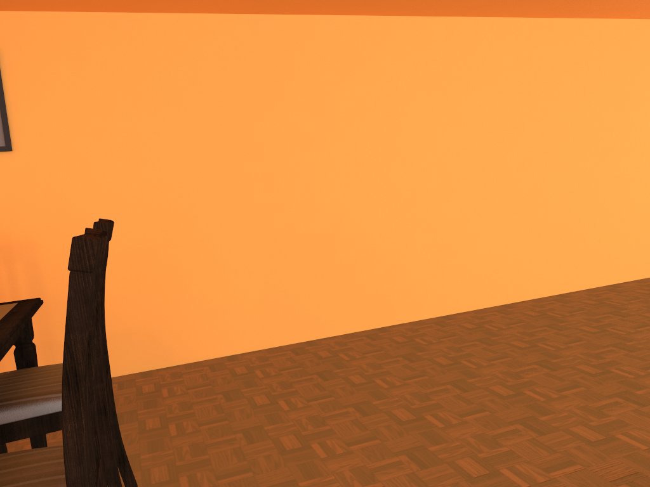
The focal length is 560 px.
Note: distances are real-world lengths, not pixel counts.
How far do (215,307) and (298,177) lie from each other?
798 millimetres

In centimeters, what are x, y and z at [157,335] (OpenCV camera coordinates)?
(-83, 45, 278)

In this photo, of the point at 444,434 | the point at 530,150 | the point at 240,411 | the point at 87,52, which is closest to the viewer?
the point at 444,434

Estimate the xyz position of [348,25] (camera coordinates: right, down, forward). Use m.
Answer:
(0.13, -1.17, 3.00)

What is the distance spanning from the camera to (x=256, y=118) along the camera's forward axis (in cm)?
287

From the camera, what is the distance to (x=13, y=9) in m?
2.46

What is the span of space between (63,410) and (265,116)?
89.9 inches

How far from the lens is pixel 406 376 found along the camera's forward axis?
7.79 feet

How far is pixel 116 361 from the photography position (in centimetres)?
273

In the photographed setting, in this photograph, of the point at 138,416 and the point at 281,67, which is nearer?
the point at 138,416

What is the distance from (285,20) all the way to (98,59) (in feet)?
3.09

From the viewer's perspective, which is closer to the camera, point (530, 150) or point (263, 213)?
point (263, 213)

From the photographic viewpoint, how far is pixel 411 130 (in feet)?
10.4

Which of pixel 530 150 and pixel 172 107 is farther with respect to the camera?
pixel 530 150

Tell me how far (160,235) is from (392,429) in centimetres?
150

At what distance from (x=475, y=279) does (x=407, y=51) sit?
4.56ft

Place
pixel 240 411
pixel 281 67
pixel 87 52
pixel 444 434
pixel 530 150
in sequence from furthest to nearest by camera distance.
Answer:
pixel 530 150 > pixel 281 67 > pixel 87 52 > pixel 240 411 > pixel 444 434

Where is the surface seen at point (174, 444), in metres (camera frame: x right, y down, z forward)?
(-0.51, 0.69, 1.93)

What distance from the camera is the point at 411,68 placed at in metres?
3.14

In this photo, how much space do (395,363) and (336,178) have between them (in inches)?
41.2

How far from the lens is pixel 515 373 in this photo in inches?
90.5

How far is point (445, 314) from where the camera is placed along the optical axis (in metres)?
3.33

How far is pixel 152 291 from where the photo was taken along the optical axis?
9.06 feet
